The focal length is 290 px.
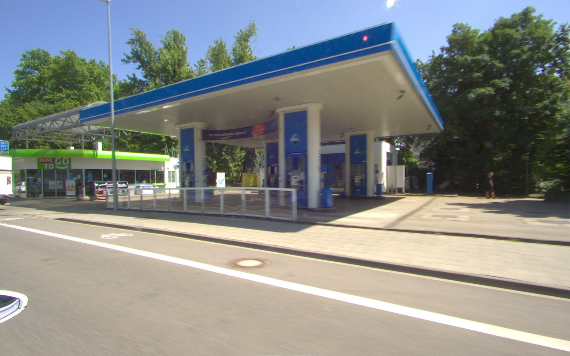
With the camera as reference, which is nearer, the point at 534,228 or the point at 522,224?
the point at 534,228

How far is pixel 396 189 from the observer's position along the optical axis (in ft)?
82.1

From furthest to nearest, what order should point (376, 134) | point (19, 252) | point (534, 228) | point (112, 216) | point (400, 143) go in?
point (400, 143), point (376, 134), point (112, 216), point (534, 228), point (19, 252)

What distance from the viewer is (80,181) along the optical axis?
2523cm

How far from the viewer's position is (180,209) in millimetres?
14482

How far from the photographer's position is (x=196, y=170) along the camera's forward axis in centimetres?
1738

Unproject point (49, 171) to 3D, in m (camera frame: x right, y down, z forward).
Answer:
(-23.92, -1.22, 29.58)

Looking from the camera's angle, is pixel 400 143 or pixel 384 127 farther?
pixel 400 143

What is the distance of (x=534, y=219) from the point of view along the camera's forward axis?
10514 millimetres

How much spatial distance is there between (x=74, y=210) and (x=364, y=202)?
16.7 m

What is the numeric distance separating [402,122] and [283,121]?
835cm

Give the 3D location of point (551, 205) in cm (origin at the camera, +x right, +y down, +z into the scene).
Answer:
(1478, 118, 1621)

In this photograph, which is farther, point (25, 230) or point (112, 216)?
point (112, 216)

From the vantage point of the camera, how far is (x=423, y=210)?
14219 mm

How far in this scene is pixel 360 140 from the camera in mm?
21136

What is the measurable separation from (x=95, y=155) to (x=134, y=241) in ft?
69.2

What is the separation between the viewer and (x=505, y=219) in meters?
10.9

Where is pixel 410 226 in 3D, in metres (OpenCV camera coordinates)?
(3.94, 1.31, 9.19)

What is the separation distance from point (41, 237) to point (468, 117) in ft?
93.9

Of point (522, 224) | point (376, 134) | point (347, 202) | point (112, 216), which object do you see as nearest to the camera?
point (522, 224)

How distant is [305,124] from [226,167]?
92.1 feet

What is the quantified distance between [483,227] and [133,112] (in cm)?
1561

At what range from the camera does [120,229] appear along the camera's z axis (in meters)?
9.90
